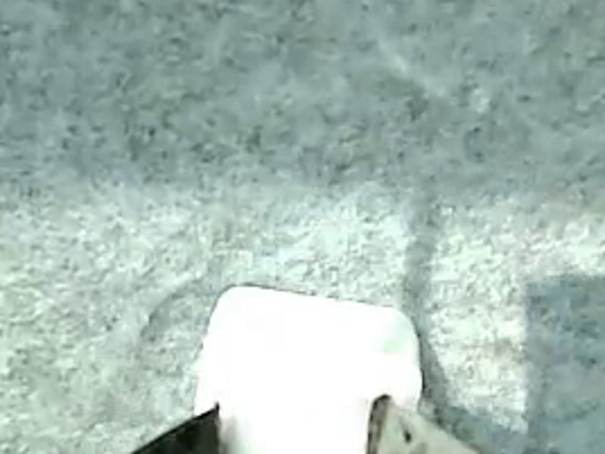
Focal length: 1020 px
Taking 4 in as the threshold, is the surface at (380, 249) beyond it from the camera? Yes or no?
yes
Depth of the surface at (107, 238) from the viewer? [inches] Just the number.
5.7
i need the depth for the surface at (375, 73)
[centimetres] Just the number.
13.6
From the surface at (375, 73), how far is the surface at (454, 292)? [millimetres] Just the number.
34
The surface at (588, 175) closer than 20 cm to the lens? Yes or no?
yes
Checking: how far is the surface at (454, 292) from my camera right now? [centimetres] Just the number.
14.6
